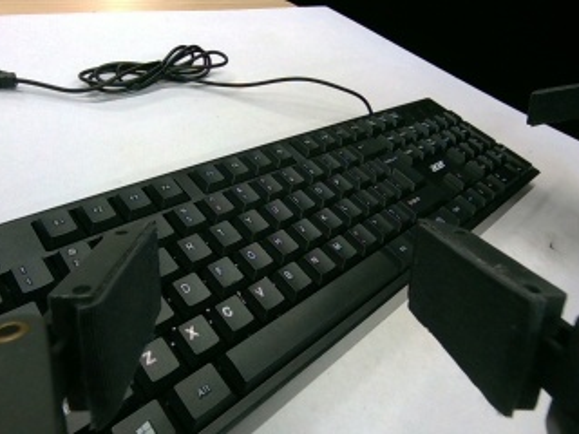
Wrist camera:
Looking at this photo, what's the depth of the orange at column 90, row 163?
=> I can't spot any orange.
Say the depth of the keyboard at column 279, row 207.
=> Close to 8.8 inches.
